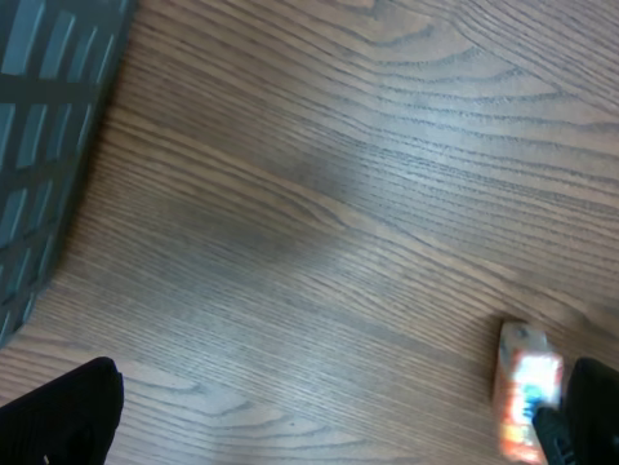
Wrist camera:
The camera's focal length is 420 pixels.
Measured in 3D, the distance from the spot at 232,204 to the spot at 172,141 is 2.1 inches.
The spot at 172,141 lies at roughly 10.4 inches from the camera.
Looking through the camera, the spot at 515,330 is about 11.2 inches away.
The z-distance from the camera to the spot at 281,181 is 10.6 inches.
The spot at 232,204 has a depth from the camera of 10.8 inches.
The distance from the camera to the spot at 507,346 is 10.8 inches.
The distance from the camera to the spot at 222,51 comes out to 9.9 inches.
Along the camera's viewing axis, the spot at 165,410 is 12.3 inches out.
